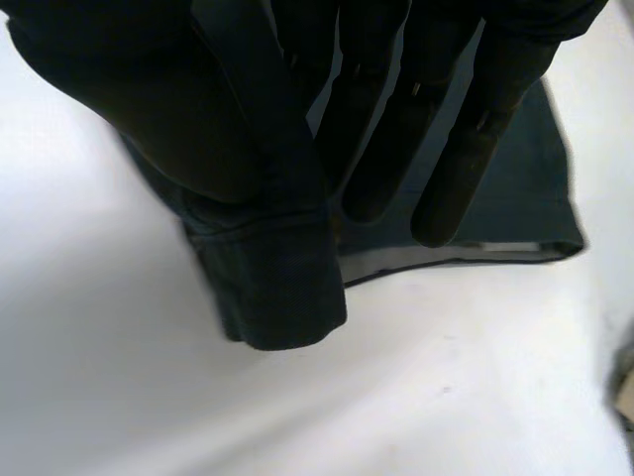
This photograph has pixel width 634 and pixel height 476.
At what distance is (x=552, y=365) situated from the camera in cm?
30.7

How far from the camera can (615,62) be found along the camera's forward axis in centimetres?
53.0

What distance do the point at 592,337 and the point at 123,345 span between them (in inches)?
14.60

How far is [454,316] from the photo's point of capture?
27.7 centimetres

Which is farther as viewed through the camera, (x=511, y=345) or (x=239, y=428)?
(x=511, y=345)

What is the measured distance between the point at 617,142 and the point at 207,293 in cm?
51.3

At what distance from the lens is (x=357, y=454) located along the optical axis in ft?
0.72

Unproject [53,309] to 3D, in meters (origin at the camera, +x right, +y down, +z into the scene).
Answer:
(-0.118, 0.034, 0.176)

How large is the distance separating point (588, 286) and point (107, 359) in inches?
15.43

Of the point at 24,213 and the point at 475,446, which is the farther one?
the point at 475,446

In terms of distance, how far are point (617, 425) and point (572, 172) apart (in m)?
0.23

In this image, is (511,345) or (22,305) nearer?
(22,305)

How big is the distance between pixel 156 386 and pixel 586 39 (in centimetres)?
63.2

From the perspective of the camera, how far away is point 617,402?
1.020 ft

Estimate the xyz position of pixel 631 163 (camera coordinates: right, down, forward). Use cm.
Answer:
(38.3, -8.6, 46.5)

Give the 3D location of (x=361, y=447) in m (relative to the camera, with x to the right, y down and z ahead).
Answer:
(0.027, 0.121, 0.221)

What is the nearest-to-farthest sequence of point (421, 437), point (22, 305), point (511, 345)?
point (22, 305)
point (421, 437)
point (511, 345)

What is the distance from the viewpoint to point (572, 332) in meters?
0.33

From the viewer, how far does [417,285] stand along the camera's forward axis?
0.27m

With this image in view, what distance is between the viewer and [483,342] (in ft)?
0.93

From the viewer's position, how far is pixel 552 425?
0.951ft

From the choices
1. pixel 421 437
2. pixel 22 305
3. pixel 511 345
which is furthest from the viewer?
pixel 511 345

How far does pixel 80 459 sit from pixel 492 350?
0.26 m
